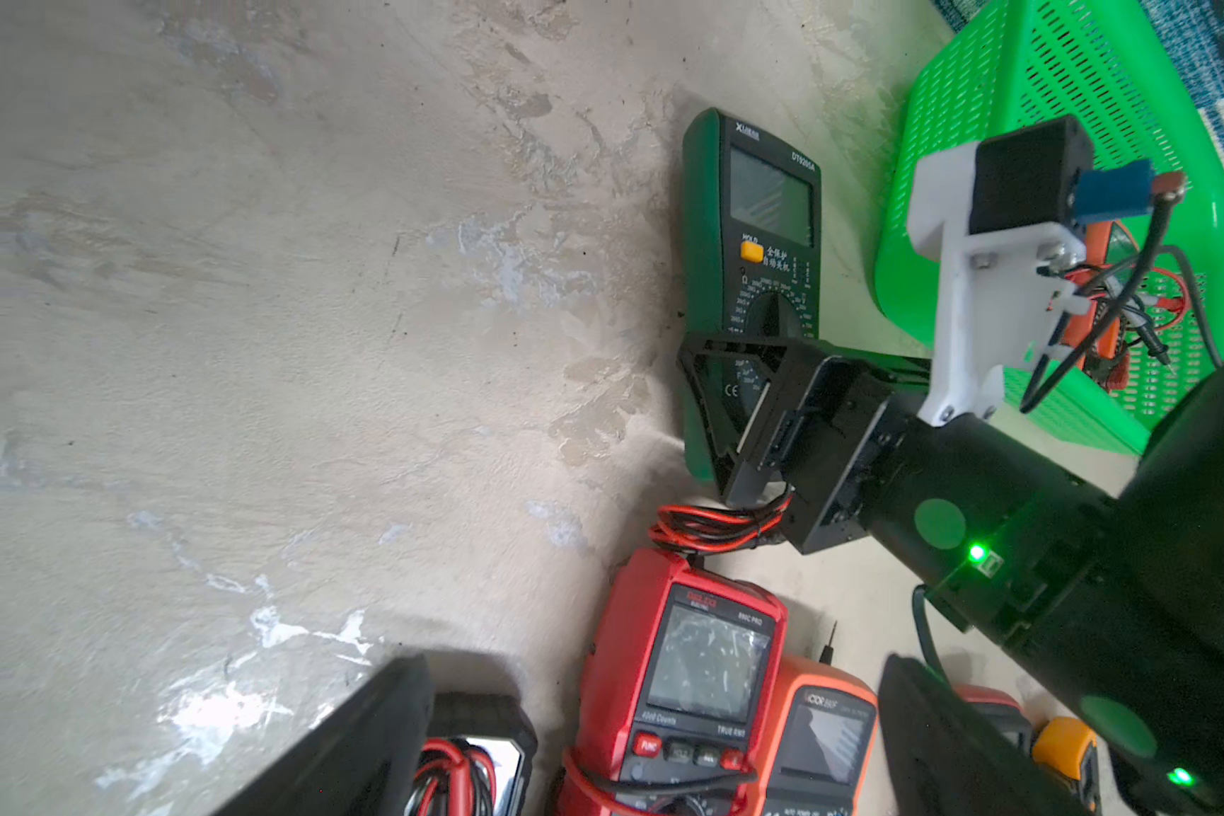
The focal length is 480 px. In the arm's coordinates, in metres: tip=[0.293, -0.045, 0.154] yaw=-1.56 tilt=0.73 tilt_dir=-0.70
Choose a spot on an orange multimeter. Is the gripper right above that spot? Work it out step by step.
Orange multimeter: at (809, 762)
Going straight down, the gripper lands at: (503, 550)
Gap right in the image ≈ 0.144 m
Gap up in the image ≈ -0.108 m
Image right, in the arm's axes = (cos(yaw), sin(yaw)) = (cos(-1.56), sin(-1.56)) = (0.011, -1.000)
Image up, in the arm's axes = (-sin(yaw), cos(yaw)) = (1.000, 0.011)
Move = gap right × image right + gap up × image up = 0.144 × (0.011, -1.000) + (-0.108) × (1.000, 0.011) = (-0.106, -0.145) m
Goal = tip + move = (0.293, -0.045) + (-0.106, -0.145) = (0.187, -0.190) m
Length of the move = √((-0.106)² + (-0.145)²) = 0.180 m
Lined up (within 0.02 m)? 0.180 ≥ 0.02, so no
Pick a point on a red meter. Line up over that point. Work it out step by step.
Red meter: at (681, 664)
Going straight down, the gripper lands at: (503, 550)
Gap right in the image ≈ 0.065 m
Gap up in the image ≈ -0.044 m
Image right, in the arm's axes = (cos(yaw), sin(yaw)) = (cos(-1.56), sin(-1.56)) = (0.011, -1.000)
Image up, in the arm's axes = (-sin(yaw), cos(yaw)) = (1.000, 0.011)
Move = gap right × image right + gap up × image up = 0.065 × (0.011, -1.000) + (-0.044) × (1.000, 0.011) = (-0.043, -0.065) m
Goal = tip + move = (0.293, -0.045) + (-0.043, -0.065) = (0.250, -0.110) m
Length of the move = √((-0.043)² + (-0.065)²) = 0.078 m
Lined up already (within 0.02 m)? 0.078 ≥ 0.02, so no
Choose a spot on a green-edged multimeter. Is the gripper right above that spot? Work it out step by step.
Green-edged multimeter: at (752, 181)
Going straight down, the gripper lands at: (503, 550)
Gap right in the image ≈ 0.114 m
Gap up in the image ≈ 0.171 m
Image right, in the arm's axes = (cos(yaw), sin(yaw)) = (cos(-1.56), sin(-1.56)) = (0.011, -1.000)
Image up, in the arm's axes = (-sin(yaw), cos(yaw)) = (1.000, 0.011)
Move = gap right × image right + gap up × image up = 0.114 × (0.011, -1.000) + 0.171 × (1.000, 0.011) = (0.172, -0.112) m
Goal = tip + move = (0.293, -0.045) + (0.172, -0.112) = (0.465, -0.157) m
Length of the move = √(0.172² + (-0.112)²) = 0.205 m
Lined up (within 0.02 m)? 0.205 ≥ 0.02, so no
